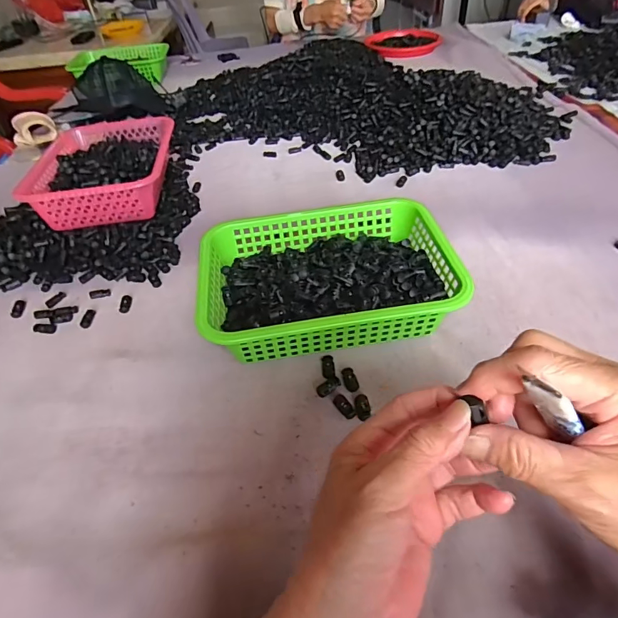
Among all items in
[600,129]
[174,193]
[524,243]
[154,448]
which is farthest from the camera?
[600,129]

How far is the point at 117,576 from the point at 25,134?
1.054 m

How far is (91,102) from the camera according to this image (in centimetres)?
115.3

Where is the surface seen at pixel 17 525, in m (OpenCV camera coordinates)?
(-0.251, 0.187, 0.371)

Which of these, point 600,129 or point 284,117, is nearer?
point 600,129

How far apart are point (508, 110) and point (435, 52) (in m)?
0.713

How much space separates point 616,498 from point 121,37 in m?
2.944

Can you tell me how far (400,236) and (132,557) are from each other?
1.580ft

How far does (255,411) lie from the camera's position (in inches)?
18.22

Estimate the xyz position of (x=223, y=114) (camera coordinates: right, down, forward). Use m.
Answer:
(-0.230, -0.522, 1.159)

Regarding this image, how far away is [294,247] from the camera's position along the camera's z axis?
609 mm

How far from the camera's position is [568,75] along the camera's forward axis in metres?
1.228

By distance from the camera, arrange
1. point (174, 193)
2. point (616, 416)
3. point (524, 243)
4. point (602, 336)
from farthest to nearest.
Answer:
point (174, 193) → point (524, 243) → point (602, 336) → point (616, 416)

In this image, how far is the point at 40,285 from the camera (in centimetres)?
64.7

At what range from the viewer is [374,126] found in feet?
3.070

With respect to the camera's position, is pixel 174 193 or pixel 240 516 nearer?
pixel 240 516

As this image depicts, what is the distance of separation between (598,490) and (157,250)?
24.74 inches

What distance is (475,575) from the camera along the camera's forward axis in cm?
33.7

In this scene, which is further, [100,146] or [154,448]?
[100,146]

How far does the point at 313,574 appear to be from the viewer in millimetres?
185

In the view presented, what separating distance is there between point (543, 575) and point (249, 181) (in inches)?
29.93

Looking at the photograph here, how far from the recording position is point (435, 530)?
0.232 metres

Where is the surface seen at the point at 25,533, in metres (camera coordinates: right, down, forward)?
(-0.241, 0.191, 0.367)
